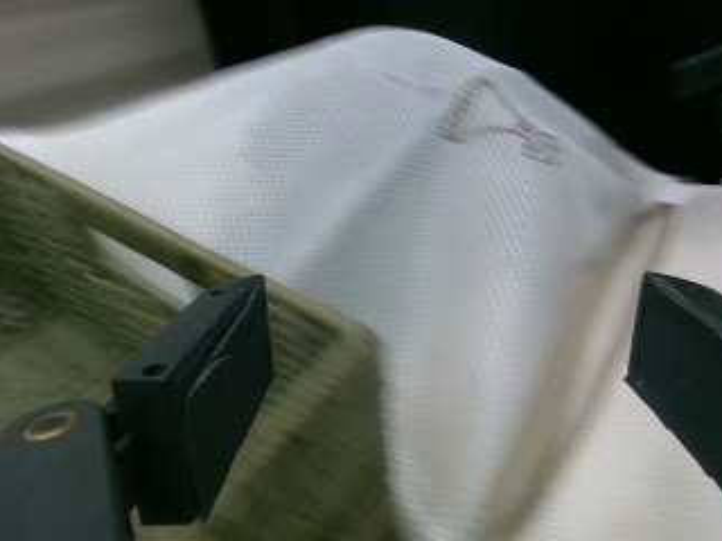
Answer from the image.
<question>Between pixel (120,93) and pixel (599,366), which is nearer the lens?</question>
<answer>Pixel (599,366).</answer>
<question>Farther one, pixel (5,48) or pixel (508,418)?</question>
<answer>Pixel (5,48).</answer>
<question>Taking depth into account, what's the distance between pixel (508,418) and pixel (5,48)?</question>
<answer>Around 58.3in.</answer>
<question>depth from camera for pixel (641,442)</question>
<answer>Around 9.2in.</answer>
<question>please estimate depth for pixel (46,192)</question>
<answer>Around 9.4in.</answer>
